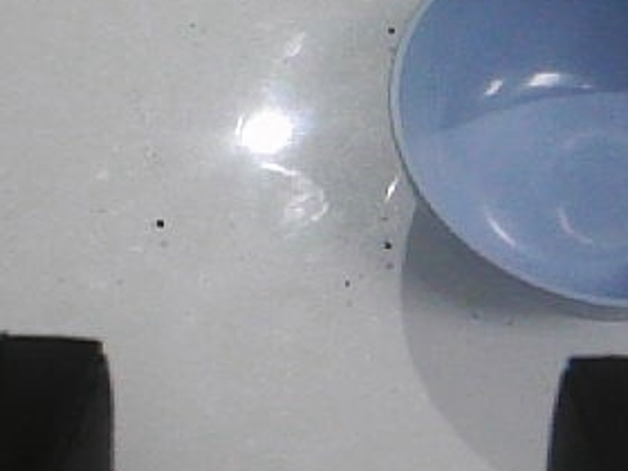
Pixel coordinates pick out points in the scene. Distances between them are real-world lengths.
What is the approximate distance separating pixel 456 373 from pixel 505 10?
125mm

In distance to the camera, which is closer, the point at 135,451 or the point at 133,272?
the point at 135,451

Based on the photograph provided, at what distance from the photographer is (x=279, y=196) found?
38.3 centimetres

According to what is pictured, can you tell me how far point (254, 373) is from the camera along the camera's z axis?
1.163 feet

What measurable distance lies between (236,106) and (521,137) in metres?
0.103

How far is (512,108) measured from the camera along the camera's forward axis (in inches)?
15.41

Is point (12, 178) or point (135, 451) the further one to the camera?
point (12, 178)

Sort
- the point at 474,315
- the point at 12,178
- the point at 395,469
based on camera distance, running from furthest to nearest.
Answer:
the point at 12,178 > the point at 474,315 > the point at 395,469

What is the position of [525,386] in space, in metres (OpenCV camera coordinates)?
(0.068, 0.048, 0.352)

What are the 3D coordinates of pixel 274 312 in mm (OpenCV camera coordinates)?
(-13, 25, 363)

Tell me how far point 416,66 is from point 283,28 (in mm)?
79

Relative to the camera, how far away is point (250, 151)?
391 millimetres

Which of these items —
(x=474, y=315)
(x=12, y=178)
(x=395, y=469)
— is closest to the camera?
(x=395, y=469)

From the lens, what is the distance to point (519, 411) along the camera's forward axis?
349 mm

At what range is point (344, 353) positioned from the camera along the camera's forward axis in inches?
14.06

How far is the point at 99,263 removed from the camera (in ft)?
1.221

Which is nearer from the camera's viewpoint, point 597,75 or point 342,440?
point 342,440

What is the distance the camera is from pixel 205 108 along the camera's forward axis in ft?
1.307

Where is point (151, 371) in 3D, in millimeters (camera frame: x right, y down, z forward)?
(-52, 43, 356)

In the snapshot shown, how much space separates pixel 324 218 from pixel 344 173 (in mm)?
19

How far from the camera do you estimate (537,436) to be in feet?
1.132

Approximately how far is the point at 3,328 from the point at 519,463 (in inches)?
6.69

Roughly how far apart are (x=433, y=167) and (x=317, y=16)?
85mm
